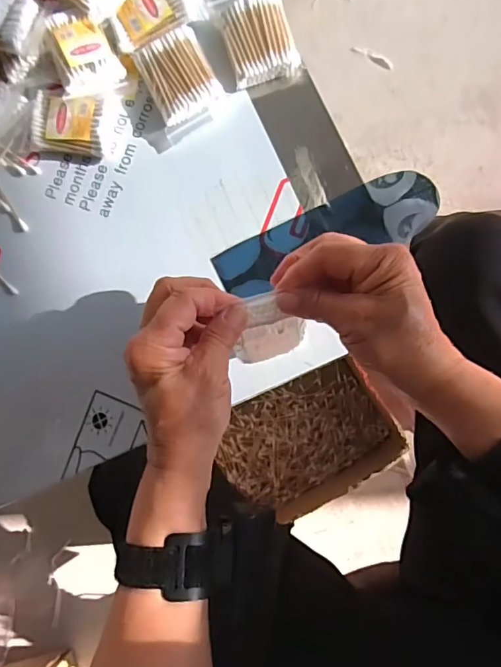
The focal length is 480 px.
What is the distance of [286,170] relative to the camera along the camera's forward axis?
423mm

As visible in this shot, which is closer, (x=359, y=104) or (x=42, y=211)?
(x=42, y=211)

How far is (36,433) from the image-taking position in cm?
43.1

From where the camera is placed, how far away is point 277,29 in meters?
0.420

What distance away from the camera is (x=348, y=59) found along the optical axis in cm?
90.4

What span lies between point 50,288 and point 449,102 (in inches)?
31.33

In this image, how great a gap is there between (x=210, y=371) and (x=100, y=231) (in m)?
0.223

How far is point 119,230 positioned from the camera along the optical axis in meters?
0.439

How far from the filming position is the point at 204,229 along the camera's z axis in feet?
1.406

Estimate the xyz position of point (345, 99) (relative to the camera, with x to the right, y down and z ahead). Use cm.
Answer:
(17.7, -43.5, 89.5)

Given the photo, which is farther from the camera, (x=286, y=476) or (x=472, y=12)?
(x=472, y=12)

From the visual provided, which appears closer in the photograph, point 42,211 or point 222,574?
point 222,574

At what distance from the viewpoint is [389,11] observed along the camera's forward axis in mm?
903

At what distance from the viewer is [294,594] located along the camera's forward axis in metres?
0.401

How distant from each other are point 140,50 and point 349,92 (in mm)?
578

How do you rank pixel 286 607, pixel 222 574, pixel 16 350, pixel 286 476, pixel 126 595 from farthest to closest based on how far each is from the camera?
pixel 286 476 → pixel 16 350 → pixel 286 607 → pixel 222 574 → pixel 126 595

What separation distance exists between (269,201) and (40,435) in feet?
0.955

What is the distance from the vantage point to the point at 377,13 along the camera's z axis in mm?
905

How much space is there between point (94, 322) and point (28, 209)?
0.410 feet

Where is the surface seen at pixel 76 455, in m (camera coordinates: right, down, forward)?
(-0.153, 0.108, 0.424)

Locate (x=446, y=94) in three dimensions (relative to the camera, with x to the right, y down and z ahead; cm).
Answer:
(35.8, -43.8, 88.2)

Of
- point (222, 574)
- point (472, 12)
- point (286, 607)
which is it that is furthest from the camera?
point (472, 12)

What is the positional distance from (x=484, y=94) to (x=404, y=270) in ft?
2.564
